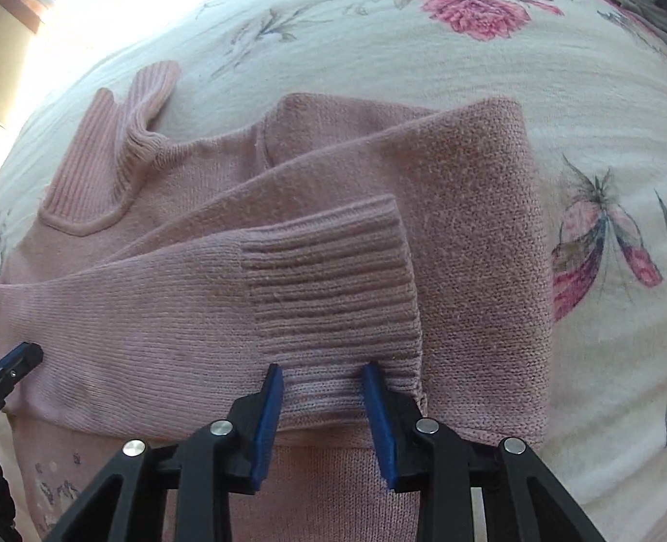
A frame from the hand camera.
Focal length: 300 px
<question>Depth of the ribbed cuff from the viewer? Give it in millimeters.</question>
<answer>116</answer>
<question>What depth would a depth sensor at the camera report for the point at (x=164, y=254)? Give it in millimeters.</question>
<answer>152</answer>
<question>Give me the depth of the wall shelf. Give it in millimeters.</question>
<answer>not in frame</answer>
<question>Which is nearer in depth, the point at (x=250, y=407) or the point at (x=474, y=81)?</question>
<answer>point at (x=250, y=407)</answer>
